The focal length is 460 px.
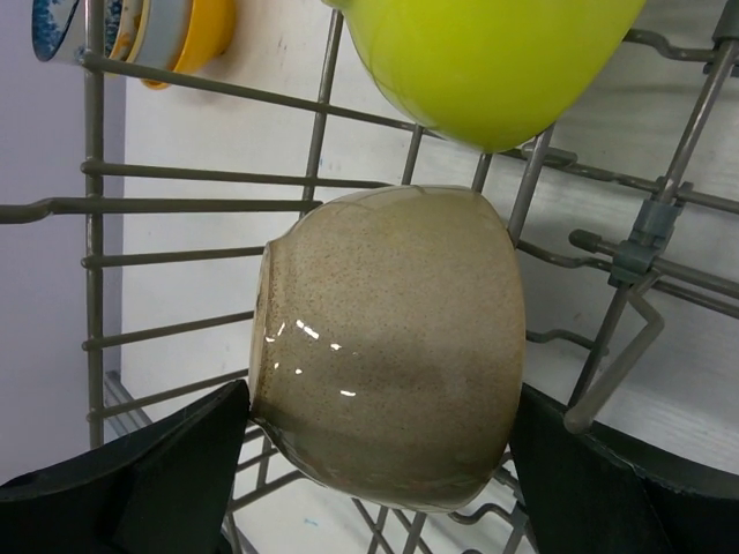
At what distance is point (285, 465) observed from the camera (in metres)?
0.358

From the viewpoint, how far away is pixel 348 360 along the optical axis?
0.355 feet

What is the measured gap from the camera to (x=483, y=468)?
0.115m

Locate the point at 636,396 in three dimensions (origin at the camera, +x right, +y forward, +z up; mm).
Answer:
(105, 183, -46)

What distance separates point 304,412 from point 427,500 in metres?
0.040

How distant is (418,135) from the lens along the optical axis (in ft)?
0.736

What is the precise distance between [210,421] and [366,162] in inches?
7.76

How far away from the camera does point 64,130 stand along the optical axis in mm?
514

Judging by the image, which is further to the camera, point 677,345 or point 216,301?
point 216,301

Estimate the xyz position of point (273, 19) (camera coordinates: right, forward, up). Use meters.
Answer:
(-0.072, 0.305, 0.180)

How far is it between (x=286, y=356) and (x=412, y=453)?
3.9 cm

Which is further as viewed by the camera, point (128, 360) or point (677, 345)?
point (128, 360)

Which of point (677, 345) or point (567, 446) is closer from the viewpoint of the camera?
point (567, 446)

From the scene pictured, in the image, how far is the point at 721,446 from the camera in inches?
6.52

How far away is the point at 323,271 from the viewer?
0.115m

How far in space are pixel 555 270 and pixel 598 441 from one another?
0.124 metres

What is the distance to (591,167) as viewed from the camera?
0.575ft

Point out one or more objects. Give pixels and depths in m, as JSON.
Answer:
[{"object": "lime-yellow bowl", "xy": [485, 59], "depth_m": 0.105}, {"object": "beige bowl", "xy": [387, 347], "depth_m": 0.108}]
